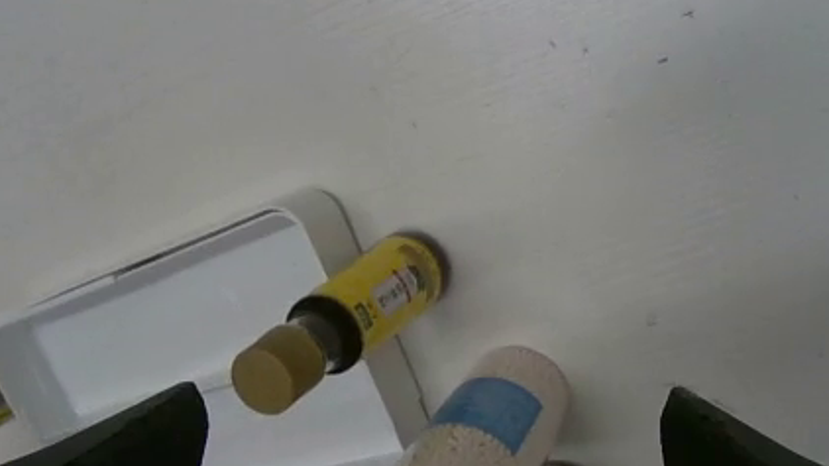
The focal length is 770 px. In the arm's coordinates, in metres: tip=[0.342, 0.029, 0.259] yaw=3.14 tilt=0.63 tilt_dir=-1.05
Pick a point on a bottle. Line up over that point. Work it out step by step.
Bottle: pixel (356, 311)
Where the gripper would land: (631, 182)
Gap right in the picture ≈ -0.099 m
Gap up in the picture ≈ -0.047 m
Picture right, in the arm's axes = (cos(yaw), sin(yaw)) = (cos(3.14), sin(3.14)) = (-1.000, 0.002)
Picture up, in the arm's axes = (-sin(yaw), cos(yaw)) = (-0.002, -1.000)
Move = gap right × picture right + gap up × picture up = -0.099 × (-1.000, 0.002) + (-0.047) × (-0.002, -1.000) = (0.099, 0.047) m
New position = tip + move = (0.342, 0.029) + (0.099, 0.047) = (0.441, 0.076) m
Distance to move = √(0.099² + 0.047²) = 0.110 m
Lined up already (within 0.02 m)? 0.110 ≥ 0.02, so no
